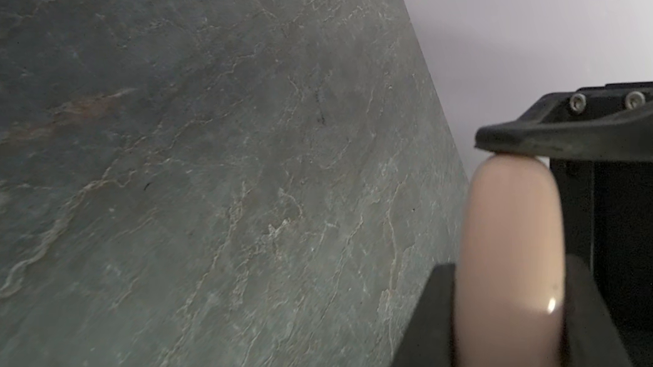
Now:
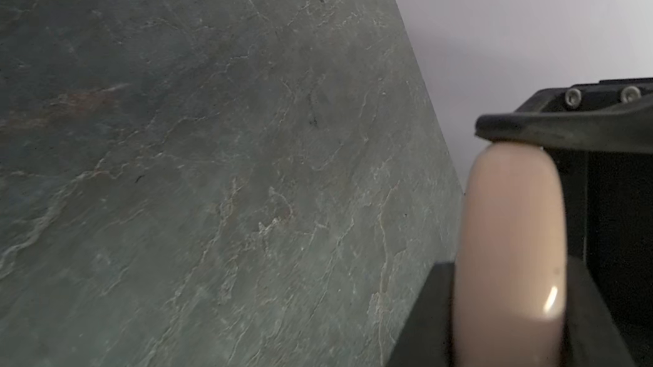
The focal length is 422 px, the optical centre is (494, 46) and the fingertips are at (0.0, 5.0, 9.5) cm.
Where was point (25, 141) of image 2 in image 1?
[30, 153]
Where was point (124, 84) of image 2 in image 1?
[130, 88]
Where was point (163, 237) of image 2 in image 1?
[173, 244]
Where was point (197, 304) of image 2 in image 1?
[209, 311]
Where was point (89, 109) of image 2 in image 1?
[94, 117]
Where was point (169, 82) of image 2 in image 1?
[175, 85]
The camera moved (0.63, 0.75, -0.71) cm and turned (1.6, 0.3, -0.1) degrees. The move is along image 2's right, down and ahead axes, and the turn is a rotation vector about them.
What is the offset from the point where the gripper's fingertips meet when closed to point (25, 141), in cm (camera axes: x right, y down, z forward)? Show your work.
Same point in image 1: (30, 153)
Lens distortion: small
Without the rotation = (30, 153) rotated by (-1.6, -0.3, 0.1) degrees = (21, 165)
Disparity in y = 165 - 141 = 24 px
Pixels from centre = 165 - 46 = 119 px
Depth = (focal length * move down - pixels from centre * move ahead) / disparity = (422 * 0.75 - 119 * (-0.71)) / 24 = (316.5 - (-84.49)) / 24 = 400.99 / 24 = 16.7 cm
Right of the camera: about -18.6 cm
Down from the camera: about 3.5 cm
Offset = (right, down, depth) - fingertips = (-18.6, 3.5, 16.7) - (0.0, 5.0, 9.5) = (-18.6, -1.5, 7.2) cm
Would closing now pinch that exact spot? no
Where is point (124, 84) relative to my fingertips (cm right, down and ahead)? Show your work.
Same point in image 1: (130, 88)
Lens distortion: small
Without the rotation = (130, 88) rotated by (-1.6, -0.3, 0.1) degrees = (125, 100)
Disparity in y = 100 - 84 = 16 px
Pixels from centre = 100 - 46 = 54 px
Depth = (focal length * move down - pixels from centre * move ahead) / disparity = (422 * 0.75 - 54 * (-0.71)) / 16 = (316.5 - (-38.34)) / 16 = 354.84 / 16 = 22.2 cm
Right of the camera: about -19.6 cm
Down from the camera: about 1.8 cm
Offset = (right, down, depth) - fingertips = (-19.6, 1.8, 22.2) - (0.0, 5.0, 9.5) = (-19.6, -3.2, 12.7) cm
Would closing now pinch that exact spot? no
